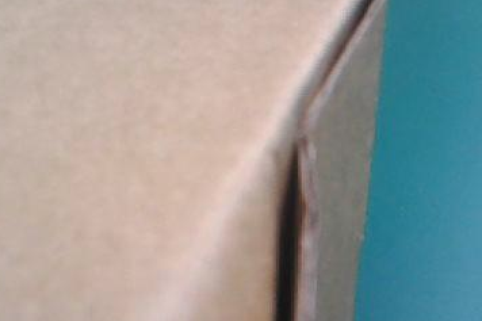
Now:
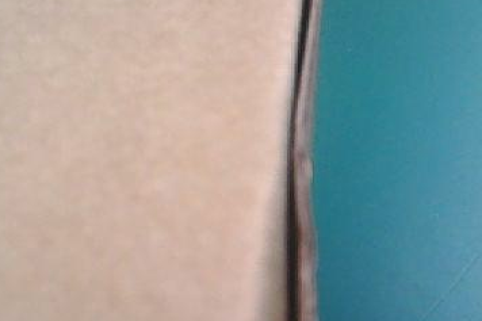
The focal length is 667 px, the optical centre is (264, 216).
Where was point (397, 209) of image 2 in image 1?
out of view
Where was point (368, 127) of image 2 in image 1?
[394, 244]
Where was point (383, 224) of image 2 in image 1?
out of view
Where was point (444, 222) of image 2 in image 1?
out of view
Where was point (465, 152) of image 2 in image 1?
out of view
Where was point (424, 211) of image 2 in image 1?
out of view
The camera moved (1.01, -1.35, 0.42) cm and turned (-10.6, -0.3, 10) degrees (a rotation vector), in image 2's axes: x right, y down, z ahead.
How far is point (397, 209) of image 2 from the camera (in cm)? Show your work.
Same point in image 1: out of view, so can't triangulate
Depth ≈ 25.4 cm
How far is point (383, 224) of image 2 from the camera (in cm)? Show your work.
Same point in image 1: out of view, so can't triangulate
Depth ≈ 25.4 cm
